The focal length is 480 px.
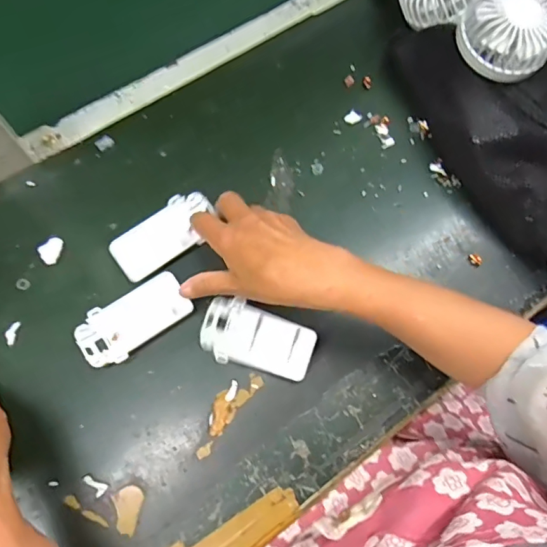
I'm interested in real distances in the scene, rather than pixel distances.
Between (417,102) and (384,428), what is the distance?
12.82 inches

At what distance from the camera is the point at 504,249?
0.456 meters

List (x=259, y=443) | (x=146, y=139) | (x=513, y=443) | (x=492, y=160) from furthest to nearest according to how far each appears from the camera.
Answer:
(x=146, y=139)
(x=492, y=160)
(x=259, y=443)
(x=513, y=443)

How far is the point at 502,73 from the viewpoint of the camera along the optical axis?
43.3 cm

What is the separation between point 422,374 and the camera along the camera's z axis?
1.372ft

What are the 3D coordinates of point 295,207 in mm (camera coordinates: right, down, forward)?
(22, -64, 467)

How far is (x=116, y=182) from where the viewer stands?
0.471 meters

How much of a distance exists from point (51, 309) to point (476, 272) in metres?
0.391

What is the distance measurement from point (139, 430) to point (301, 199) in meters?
0.254

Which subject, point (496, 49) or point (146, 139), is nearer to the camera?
point (496, 49)

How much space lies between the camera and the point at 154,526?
373 millimetres

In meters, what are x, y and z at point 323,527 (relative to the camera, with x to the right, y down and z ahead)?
(0.034, 0.171, 0.320)

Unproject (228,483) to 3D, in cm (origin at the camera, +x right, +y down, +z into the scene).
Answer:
(-3.6, 16.9, 38.6)

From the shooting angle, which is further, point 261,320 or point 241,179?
point 241,179

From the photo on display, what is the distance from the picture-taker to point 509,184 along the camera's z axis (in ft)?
1.418

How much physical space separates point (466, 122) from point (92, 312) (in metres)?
0.381

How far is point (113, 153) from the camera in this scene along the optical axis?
0.479 m

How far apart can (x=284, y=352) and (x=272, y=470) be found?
9.6 centimetres

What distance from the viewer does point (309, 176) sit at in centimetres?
47.7

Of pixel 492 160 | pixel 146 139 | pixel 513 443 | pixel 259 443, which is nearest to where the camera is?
pixel 513 443

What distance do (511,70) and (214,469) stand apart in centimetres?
43.9

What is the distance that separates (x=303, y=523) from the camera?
1.345 ft

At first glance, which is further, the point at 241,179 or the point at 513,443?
the point at 241,179
